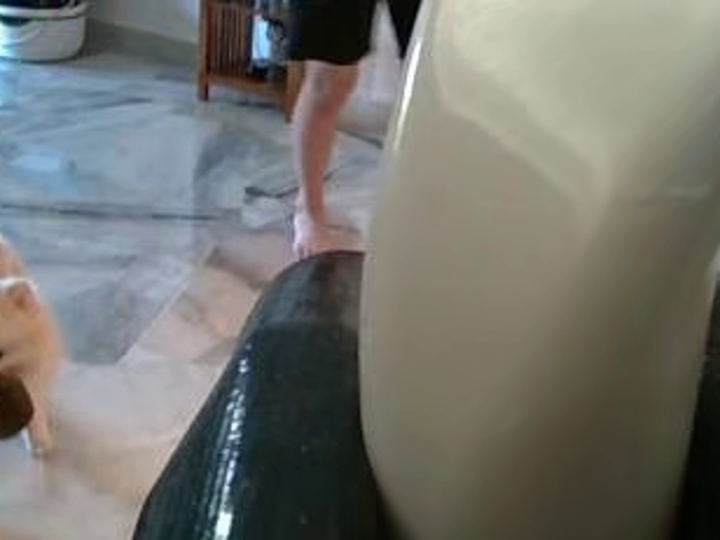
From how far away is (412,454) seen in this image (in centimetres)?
5.9

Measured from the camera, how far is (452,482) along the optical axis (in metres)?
0.058

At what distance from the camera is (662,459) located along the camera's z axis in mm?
57

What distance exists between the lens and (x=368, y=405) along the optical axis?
62mm

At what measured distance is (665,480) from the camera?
0.058 meters

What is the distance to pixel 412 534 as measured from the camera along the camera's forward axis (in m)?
0.060
